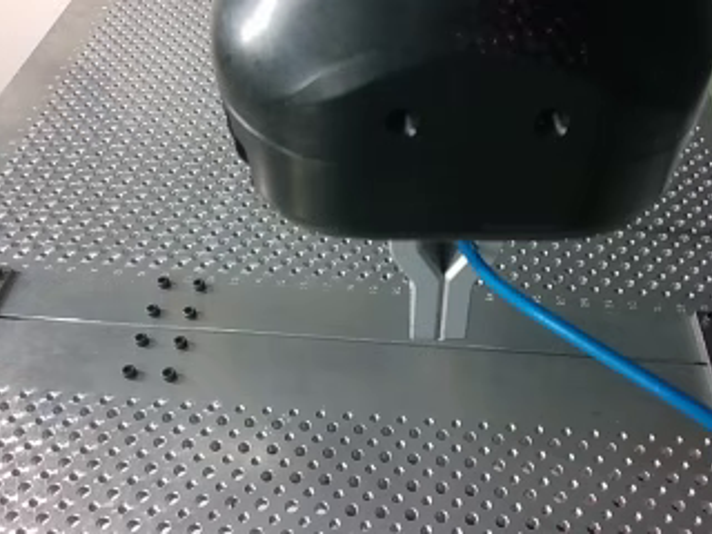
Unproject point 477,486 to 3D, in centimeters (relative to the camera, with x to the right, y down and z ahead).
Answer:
(8.3, 15.1, 45.7)

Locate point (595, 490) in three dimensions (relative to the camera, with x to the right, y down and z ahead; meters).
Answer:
(0.164, 0.153, 0.453)

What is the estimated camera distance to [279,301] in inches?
22.47

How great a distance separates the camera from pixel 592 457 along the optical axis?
0.470 metres

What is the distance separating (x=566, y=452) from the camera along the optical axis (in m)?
0.472

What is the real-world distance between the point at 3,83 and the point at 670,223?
2.401ft

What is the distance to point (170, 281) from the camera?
1.923 feet

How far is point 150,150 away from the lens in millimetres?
708

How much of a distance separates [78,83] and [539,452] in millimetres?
640

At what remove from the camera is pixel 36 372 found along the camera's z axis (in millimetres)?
526

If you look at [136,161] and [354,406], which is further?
[136,161]

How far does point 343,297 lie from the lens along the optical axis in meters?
0.572

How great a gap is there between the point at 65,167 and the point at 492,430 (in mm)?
488

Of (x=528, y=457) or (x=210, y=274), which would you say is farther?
(x=210, y=274)

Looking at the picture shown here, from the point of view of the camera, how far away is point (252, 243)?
61.7 centimetres

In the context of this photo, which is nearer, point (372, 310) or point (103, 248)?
point (372, 310)

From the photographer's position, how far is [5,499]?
1.508ft

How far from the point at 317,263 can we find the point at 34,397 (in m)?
0.242

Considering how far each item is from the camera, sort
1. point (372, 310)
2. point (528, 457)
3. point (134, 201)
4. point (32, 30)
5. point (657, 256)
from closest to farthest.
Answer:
point (528, 457) → point (372, 310) → point (657, 256) → point (134, 201) → point (32, 30)

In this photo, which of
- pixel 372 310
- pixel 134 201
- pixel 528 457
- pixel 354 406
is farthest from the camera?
pixel 134 201

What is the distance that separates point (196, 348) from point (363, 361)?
0.132 metres

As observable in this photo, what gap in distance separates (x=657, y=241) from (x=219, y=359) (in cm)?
40.3

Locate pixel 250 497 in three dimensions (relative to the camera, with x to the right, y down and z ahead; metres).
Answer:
(-0.071, 0.155, 0.455)
